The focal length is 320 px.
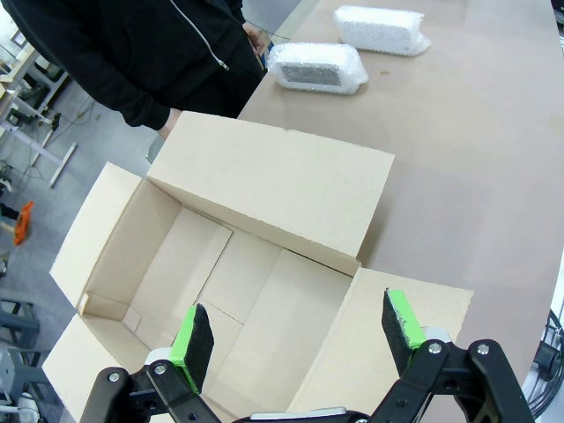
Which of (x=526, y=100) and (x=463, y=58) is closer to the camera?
(x=526, y=100)

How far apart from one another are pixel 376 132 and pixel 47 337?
2.524 m

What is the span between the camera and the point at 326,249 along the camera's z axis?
0.337m

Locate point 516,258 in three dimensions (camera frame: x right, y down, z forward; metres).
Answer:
(0.309, 0.057, 0.336)

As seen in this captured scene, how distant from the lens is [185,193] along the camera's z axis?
440 millimetres

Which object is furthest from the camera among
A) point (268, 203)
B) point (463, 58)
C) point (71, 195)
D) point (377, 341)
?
point (71, 195)

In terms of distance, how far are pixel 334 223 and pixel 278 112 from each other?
314 millimetres

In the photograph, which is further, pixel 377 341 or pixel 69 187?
pixel 69 187

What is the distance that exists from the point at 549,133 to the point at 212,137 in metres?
0.533

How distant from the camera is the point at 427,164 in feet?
1.406

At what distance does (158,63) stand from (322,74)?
388mm

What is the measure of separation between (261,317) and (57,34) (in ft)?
2.164

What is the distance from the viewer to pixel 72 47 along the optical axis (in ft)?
1.616

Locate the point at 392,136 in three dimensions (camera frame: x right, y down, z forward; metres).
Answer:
(0.173, -0.123, 0.466)

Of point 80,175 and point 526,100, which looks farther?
point 80,175

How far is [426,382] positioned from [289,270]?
14.33 inches

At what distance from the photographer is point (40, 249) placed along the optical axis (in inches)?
85.41

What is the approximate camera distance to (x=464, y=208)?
38.7 cm

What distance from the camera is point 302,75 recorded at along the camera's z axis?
52.1cm

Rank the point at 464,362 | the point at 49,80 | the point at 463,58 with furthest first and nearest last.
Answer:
1. the point at 49,80
2. the point at 463,58
3. the point at 464,362

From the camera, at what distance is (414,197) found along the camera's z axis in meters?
0.418

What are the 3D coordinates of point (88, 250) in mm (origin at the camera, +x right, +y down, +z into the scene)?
(-316, 58, 456)

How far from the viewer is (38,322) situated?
6.167ft
